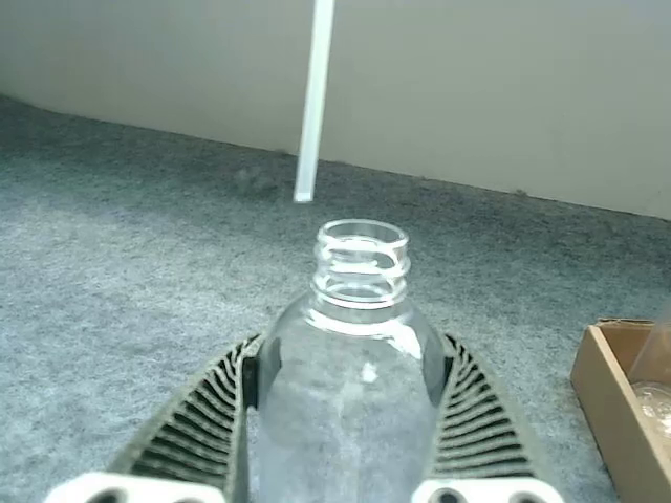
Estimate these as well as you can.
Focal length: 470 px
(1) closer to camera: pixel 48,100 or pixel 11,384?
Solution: pixel 11,384
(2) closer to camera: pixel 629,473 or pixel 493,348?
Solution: pixel 629,473
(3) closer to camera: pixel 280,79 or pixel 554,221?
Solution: pixel 554,221
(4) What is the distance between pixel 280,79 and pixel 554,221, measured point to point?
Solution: 29.2 centimetres
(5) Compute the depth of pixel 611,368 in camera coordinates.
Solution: 22.0 centimetres
